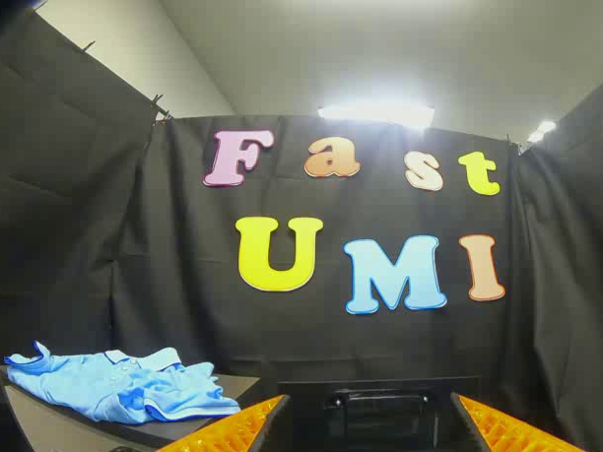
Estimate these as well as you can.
The actual distance between the surface at (515, 60) and the surface at (207, 196) is close to 262.3 cm.
Of the surface at (364, 346) and the light blue shirt at (121, 386), the one with the larger depth is the surface at (364, 346).
Between the surface at (597, 421) and the surface at (507, 204), the nearer to the camera turns out to be the surface at (597, 421).
The distance between the lens and the surface at (237, 254) is 123.3 cm.
